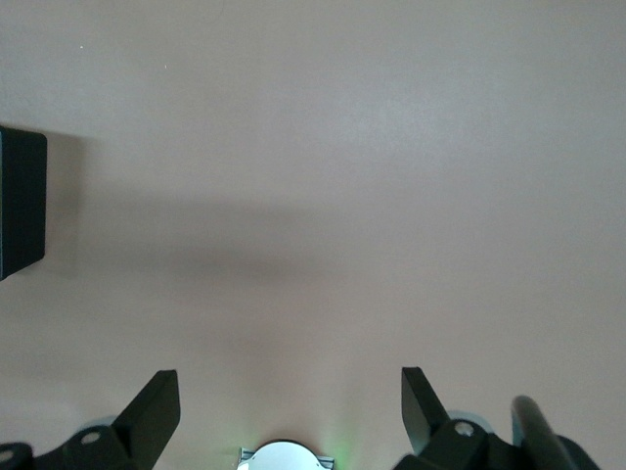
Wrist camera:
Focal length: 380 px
Question: What depth would a depth sensor at the camera report for the spot at pixel (136, 332) in centimetres?
Answer: 70.3 cm

Question: Give me the depth of the spot at pixel (272, 100). Measure in centimetres.
Answer: 60.2 cm

Question: Give me the depth of the spot at pixel (307, 167). Measure in centimetres.
Answer: 62.2 cm

Question: Determine whether the spot at pixel (517, 248) is located at a distance greater than 30 cm from the camera. Write 1 for yes and 0 for no.
Answer: 1

Question: Looking at this photo, what's the depth of the spot at pixel (566, 135) in centimetres?
Answer: 59.1 cm

Question: Depth reading at the spot at pixel (375, 256) in centimetres?
Answer: 64.8 cm

Question: If I'm looking through this camera, how far away is the spot at pixel (388, 258) in centimetres?
Answer: 64.7 cm

Question: Not the pixel distance, the real one: how far is the spot at pixel (388, 258) from the spot at pixel (375, 256) in centimetres?
Answer: 2.4 cm

